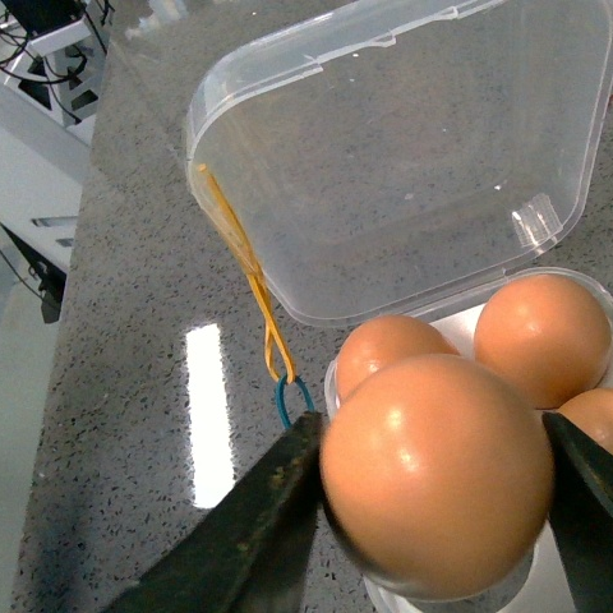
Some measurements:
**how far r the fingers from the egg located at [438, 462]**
0.025 m.

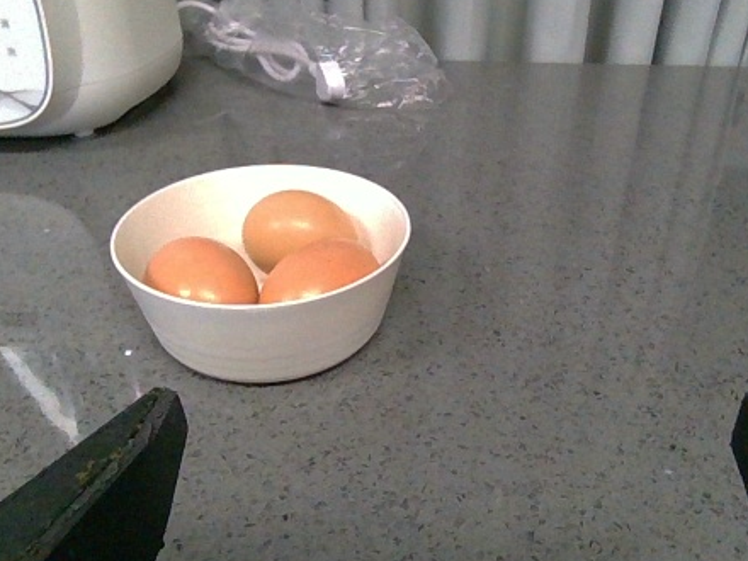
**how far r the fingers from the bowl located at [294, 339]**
0.145 m.

